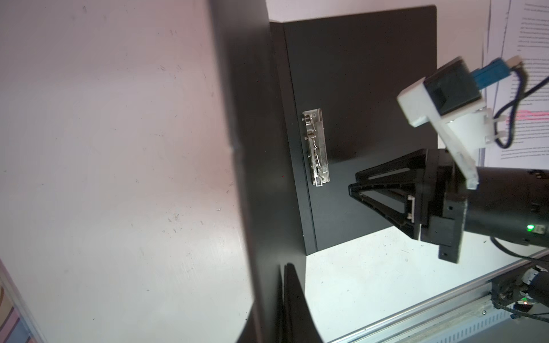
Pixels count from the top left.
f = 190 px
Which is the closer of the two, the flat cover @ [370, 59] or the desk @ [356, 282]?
the flat cover

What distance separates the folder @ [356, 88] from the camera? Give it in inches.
approximately 10.7 in

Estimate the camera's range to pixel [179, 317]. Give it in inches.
approximately 10.7 in

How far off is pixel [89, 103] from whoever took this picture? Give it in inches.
approximately 8.3 in

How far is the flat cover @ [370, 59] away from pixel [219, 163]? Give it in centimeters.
approximately 24.9 cm

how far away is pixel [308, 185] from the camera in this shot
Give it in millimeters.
approximately 280 mm

